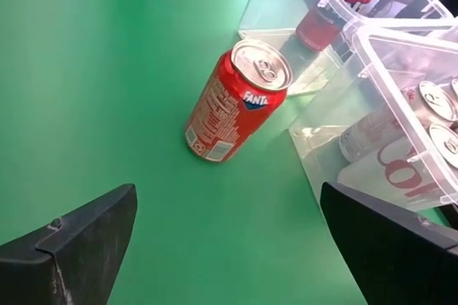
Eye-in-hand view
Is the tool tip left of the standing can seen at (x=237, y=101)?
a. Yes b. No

a. Yes

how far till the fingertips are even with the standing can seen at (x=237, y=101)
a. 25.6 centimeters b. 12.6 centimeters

b. 12.6 centimeters

